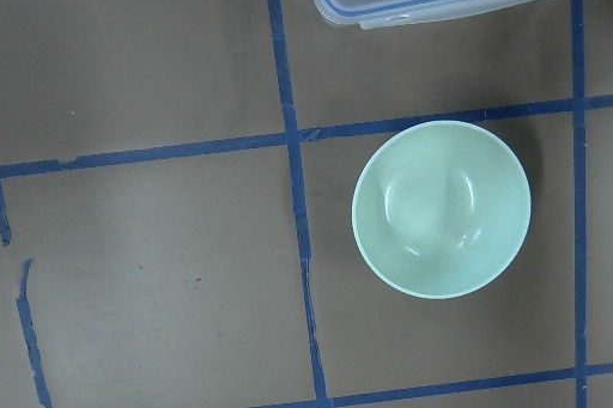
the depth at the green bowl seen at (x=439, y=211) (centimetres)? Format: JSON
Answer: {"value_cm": 46.8}
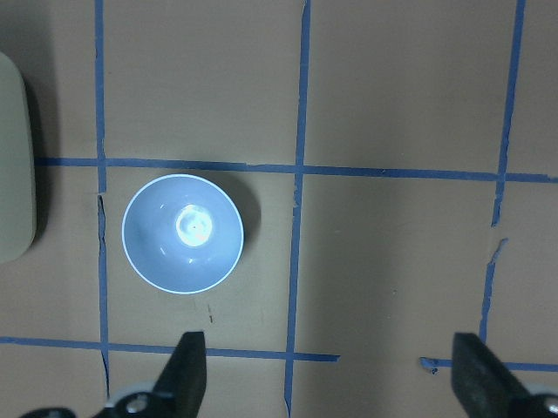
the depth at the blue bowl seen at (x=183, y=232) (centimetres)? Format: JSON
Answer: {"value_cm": 50.1}
